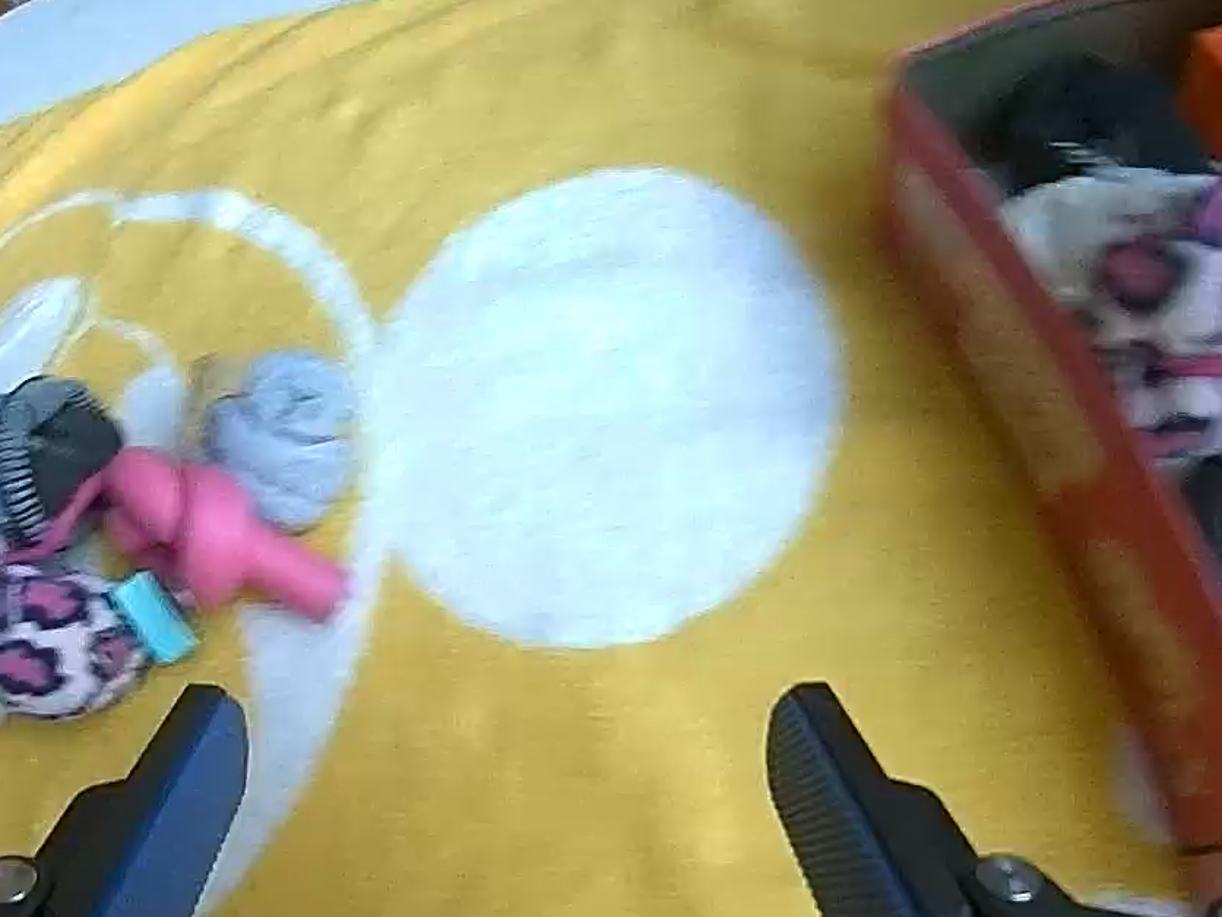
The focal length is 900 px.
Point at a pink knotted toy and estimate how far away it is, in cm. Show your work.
Location: (184, 522)
Endpoints: (178, 587), (211, 466)
Span in pixels = sqrt((211 - 178)**2 + (587 - 466)**2) = 125 px
Actual span ~ 3.2 cm
Depth = focal length * actual span / span in pixels = 900 * 3.2 / 125 = 23.0 cm
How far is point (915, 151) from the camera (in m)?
0.195
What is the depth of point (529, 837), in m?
0.196
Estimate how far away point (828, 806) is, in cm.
9.2
